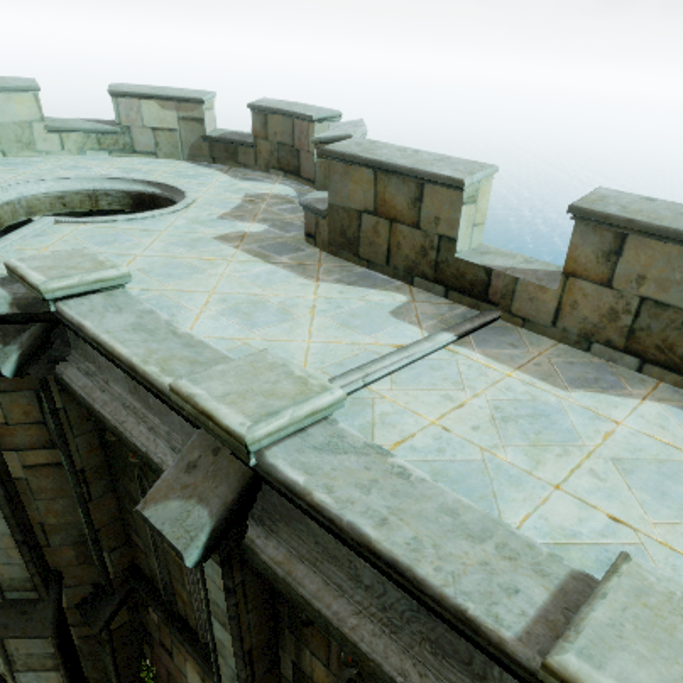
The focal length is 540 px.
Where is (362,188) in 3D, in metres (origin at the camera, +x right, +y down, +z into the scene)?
(0.33, -2.00, 7.55)

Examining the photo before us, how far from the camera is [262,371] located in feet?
14.3

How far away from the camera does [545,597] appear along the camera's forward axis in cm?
268

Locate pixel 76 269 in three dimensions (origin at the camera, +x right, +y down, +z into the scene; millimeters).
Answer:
(-2775, -717, 6238)

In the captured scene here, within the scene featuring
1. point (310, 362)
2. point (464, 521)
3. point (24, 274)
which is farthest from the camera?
point (24, 274)

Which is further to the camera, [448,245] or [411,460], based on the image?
[448,245]

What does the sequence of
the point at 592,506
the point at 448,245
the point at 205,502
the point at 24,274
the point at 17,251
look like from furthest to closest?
the point at 17,251, the point at 448,245, the point at 24,274, the point at 205,502, the point at 592,506

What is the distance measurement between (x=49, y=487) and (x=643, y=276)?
7.81 m

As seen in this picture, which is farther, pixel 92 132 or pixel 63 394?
pixel 92 132

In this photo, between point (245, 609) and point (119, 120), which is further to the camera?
point (119, 120)

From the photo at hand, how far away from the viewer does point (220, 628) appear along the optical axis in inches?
199

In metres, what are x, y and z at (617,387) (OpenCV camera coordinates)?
(2.73, 0.46, 5.06)

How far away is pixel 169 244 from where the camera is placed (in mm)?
8493

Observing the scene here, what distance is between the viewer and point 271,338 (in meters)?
5.78

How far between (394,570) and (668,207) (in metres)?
4.47

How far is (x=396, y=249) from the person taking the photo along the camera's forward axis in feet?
24.3

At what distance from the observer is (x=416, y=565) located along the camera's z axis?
2891mm

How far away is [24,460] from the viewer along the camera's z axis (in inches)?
292

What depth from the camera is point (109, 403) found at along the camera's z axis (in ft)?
19.5

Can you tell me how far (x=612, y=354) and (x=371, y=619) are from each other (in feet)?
12.5

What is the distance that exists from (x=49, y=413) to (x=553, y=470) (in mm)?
5931

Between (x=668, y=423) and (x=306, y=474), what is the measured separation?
3.29 metres

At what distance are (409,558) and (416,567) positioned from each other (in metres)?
0.07
